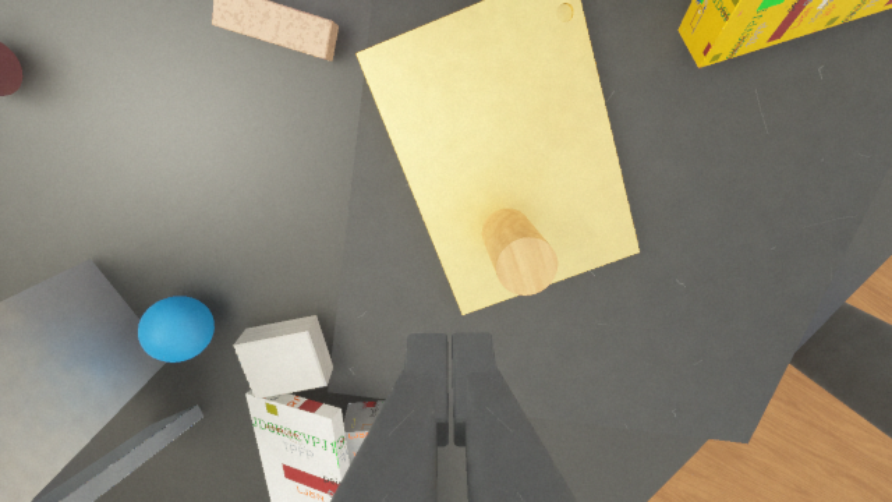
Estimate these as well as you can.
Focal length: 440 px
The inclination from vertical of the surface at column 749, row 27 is 37°.
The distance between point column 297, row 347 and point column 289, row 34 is 19.0 cm.
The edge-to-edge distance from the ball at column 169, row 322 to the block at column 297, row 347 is 1.6 cm.
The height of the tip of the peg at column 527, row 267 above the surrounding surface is 6.2 cm.
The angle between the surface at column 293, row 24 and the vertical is 90°.
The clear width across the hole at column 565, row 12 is 1.0 cm.
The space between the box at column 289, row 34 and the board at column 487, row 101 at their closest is 1.4 cm.
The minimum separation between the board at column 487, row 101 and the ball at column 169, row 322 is 15.6 cm.
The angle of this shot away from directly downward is 20°.
